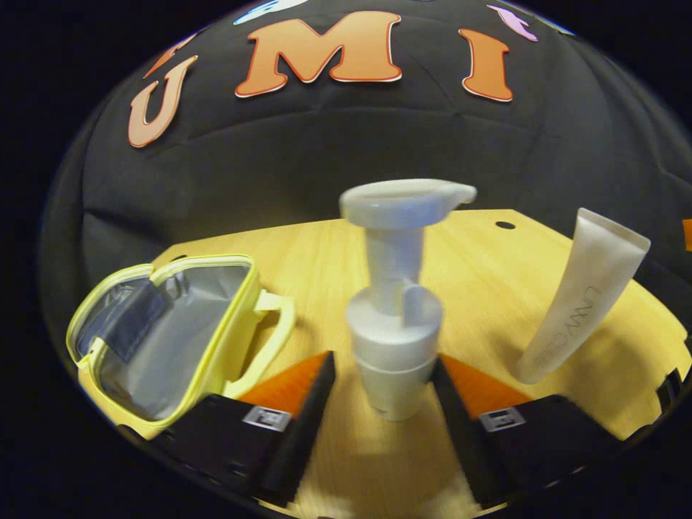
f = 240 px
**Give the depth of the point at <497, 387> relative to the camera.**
77mm

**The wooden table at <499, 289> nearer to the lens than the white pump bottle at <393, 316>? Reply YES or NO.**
NO

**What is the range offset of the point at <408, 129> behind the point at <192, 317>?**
111mm

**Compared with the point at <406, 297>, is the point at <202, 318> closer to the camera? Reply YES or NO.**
NO

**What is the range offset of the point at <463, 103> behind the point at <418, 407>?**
209mm

